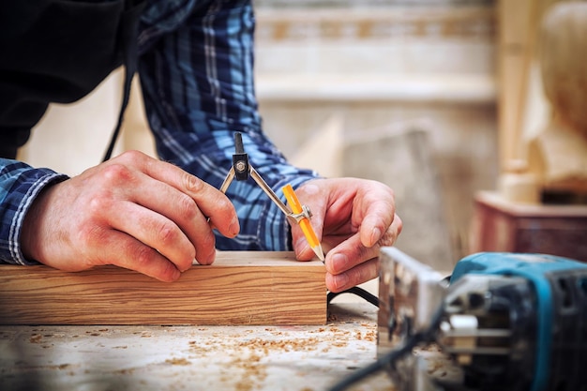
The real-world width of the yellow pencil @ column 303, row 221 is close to 0.8 centimetres.
